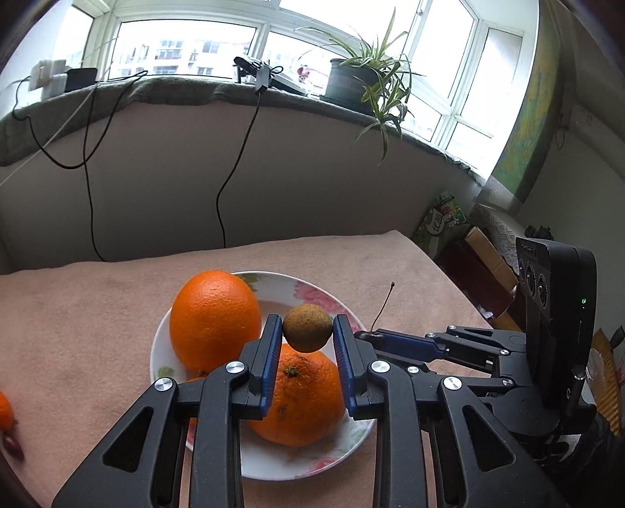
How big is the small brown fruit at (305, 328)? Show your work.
Actual size ≈ 2.6 cm
Endpoints: (291, 346), (323, 309)
Apparent size = √((323 - 291)² + (346 - 309)²) = 49 px
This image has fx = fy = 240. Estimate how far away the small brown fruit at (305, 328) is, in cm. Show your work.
Depth = focal length × actual size / apparent size = 240 × 2.6 / 49 = 12.7 cm
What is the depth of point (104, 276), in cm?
18.9
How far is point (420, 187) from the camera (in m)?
0.644
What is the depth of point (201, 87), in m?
0.249
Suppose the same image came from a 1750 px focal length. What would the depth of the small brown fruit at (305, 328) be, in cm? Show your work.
Depth = focal length × actual size / apparent size = 1750 × 2.6 / 49 = 92.9 cm
